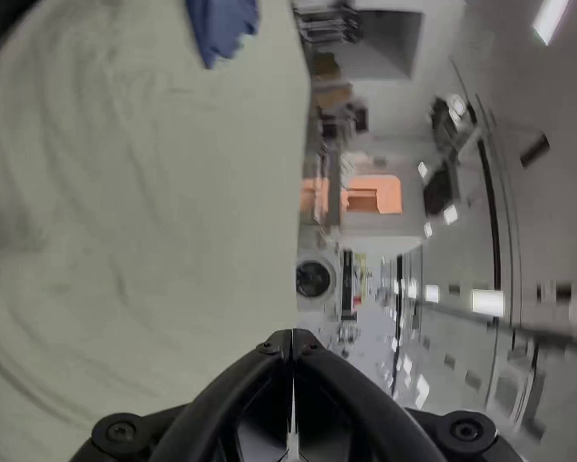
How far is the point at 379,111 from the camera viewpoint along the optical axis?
5.813m

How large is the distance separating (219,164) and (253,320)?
40.8 centimetres

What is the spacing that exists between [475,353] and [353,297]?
25.286ft

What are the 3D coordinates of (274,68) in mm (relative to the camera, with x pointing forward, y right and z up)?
(717, -54, 553)

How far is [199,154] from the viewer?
15.51 inches

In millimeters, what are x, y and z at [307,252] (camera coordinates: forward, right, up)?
(2258, 175, -200)

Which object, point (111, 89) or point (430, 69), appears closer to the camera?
point (111, 89)

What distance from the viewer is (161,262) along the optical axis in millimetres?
315

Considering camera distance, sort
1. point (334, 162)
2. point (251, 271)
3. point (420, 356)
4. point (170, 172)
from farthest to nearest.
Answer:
1. point (420, 356)
2. point (334, 162)
3. point (251, 271)
4. point (170, 172)

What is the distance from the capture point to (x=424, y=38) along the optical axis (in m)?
3.384

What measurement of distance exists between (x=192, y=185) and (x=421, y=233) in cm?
747.5

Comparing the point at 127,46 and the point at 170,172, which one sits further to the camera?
the point at 170,172

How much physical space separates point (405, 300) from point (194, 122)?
9.182 meters

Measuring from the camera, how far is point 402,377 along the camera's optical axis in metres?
7.366

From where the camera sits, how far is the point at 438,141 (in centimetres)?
581.0

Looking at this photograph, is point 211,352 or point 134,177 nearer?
point 134,177

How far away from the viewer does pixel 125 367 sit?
0.750 ft

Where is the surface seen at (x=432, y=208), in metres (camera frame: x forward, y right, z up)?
(6.182, 4.112, 0.627)

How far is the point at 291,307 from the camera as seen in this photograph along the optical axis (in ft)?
3.453

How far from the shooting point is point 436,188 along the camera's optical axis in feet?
18.776

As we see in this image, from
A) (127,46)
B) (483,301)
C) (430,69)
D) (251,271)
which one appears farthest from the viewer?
(430,69)

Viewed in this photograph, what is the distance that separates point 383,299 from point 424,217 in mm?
3293

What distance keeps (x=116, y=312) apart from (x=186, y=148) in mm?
263
